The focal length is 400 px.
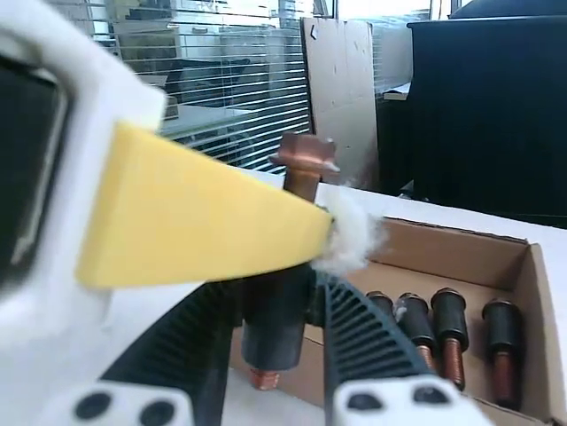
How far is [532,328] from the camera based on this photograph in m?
0.210

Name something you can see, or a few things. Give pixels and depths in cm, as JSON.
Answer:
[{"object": "black sleeve", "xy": [272, 342], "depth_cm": 11.8}]

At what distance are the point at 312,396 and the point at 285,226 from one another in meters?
0.147

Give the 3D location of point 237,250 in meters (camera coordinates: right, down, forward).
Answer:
(-0.010, 0.007, 0.075)

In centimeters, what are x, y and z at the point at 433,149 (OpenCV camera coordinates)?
(25.9, -11.6, 72.9)

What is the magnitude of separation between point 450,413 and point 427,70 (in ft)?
2.281

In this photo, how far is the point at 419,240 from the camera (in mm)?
294

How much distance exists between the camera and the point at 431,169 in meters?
0.745

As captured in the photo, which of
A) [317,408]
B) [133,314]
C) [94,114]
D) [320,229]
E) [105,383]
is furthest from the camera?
[133,314]

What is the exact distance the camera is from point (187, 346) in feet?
0.298

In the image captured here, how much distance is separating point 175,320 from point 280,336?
0.033 metres

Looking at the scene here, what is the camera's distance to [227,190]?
6.9 cm

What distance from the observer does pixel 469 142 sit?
0.688m

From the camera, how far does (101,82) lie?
5.1cm

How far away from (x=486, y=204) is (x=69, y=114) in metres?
0.759

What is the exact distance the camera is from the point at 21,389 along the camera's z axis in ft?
0.719

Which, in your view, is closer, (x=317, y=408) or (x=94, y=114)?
(x=94, y=114)

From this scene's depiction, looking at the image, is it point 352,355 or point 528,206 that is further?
point 528,206
